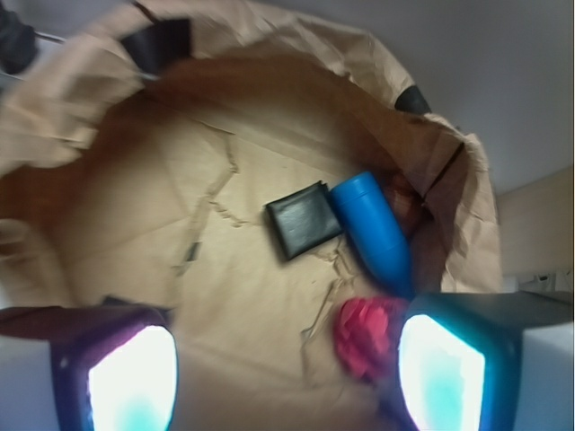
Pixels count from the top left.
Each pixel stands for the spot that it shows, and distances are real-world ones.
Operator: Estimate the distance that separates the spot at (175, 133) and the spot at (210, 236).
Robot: 9.6 centimeters.
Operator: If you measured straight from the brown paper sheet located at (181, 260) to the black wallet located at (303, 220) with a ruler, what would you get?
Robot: 10.4 centimeters.
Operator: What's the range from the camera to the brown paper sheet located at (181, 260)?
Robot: 23.8 centimeters.
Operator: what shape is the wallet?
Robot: it's roughly square and fairly flat.
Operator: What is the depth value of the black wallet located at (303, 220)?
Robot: 24.3 centimeters.
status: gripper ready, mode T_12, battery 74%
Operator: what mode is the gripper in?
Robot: it's in mode T_12.
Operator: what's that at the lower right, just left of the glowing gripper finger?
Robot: it's something red and crumpled, maybe cloth or paper.
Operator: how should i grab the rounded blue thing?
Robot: grip across its narrow sides
